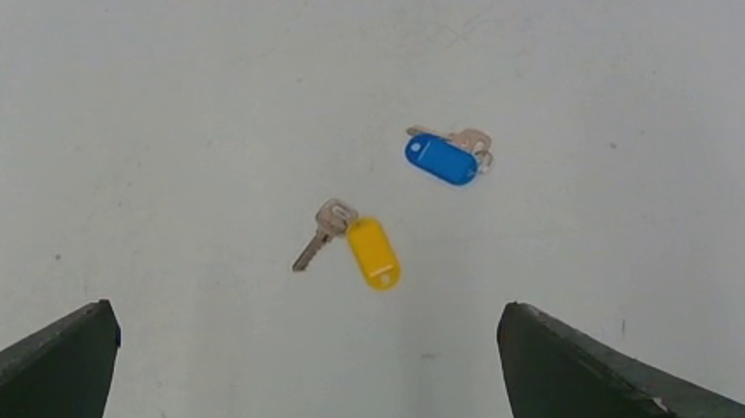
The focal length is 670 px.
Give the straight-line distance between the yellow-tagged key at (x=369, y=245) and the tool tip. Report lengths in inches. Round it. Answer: Distance is 10 inches.
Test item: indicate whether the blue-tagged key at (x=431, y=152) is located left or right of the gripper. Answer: Right, no doubt.
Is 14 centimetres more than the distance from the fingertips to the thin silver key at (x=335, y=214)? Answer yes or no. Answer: No.
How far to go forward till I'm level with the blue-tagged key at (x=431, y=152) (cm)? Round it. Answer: Looks like 23 centimetres.
